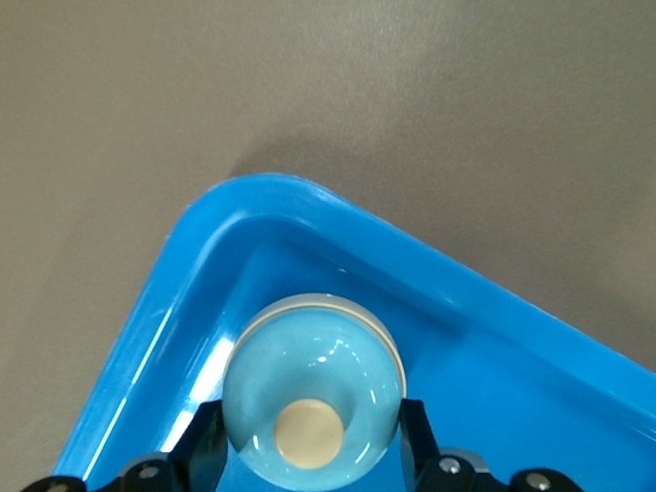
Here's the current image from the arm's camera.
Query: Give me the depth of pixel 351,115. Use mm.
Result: ~174 millimeters.
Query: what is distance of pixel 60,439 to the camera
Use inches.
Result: ~7.8 inches.
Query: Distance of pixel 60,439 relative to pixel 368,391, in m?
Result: ~0.143 meters.
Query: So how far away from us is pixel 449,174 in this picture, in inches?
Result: ~6.9 inches.
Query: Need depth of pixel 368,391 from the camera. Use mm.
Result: ~138 millimeters.
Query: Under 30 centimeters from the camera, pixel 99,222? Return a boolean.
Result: True
